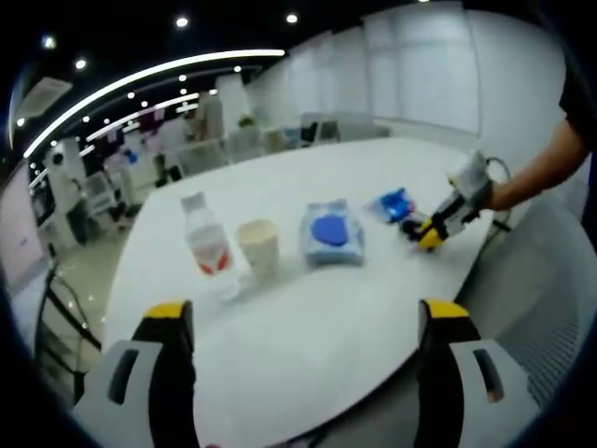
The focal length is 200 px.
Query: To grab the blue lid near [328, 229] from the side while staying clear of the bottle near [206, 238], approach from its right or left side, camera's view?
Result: right
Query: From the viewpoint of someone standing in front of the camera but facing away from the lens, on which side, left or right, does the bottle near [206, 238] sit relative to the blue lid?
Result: left
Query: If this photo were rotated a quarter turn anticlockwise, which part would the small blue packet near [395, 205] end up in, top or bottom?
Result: top
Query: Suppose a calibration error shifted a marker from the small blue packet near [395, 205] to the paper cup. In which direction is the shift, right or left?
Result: left
